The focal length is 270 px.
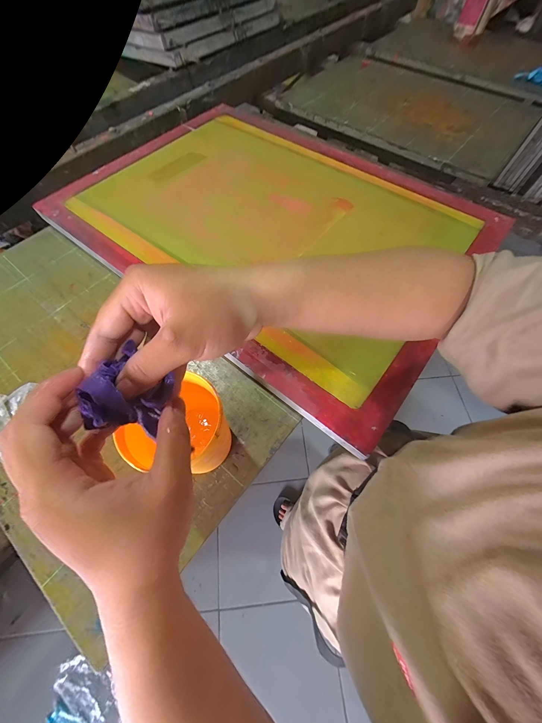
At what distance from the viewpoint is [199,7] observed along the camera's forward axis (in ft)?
2.214

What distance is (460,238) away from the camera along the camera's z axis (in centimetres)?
47.8

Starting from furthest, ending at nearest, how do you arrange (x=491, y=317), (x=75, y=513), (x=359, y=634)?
(x=359, y=634) > (x=491, y=317) > (x=75, y=513)

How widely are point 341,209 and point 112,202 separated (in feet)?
1.394

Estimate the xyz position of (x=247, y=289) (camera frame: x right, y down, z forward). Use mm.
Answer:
(-13, -41, 151)

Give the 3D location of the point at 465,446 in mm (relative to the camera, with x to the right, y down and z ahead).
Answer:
(155, 68, 213)

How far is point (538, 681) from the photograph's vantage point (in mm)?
118

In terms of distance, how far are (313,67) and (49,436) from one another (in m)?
1.228

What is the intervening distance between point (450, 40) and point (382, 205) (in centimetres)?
110.2

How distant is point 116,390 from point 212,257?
1.142ft

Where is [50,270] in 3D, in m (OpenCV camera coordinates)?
(-0.381, -0.157, 0.461)

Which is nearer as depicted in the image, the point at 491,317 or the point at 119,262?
the point at 491,317

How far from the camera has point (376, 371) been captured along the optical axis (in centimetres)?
35.0

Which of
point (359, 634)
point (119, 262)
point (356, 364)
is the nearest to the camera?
point (359, 634)

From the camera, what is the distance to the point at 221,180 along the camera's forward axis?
54.3 centimetres

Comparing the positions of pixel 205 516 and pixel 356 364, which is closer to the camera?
pixel 205 516

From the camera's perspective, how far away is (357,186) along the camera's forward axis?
508 millimetres

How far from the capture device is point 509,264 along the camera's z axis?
0.199 m

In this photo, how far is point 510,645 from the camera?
13.1 centimetres

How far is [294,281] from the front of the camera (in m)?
0.164

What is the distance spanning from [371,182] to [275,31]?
0.769 meters

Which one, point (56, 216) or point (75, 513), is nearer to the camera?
point (75, 513)

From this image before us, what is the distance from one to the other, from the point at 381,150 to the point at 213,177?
43.4 centimetres
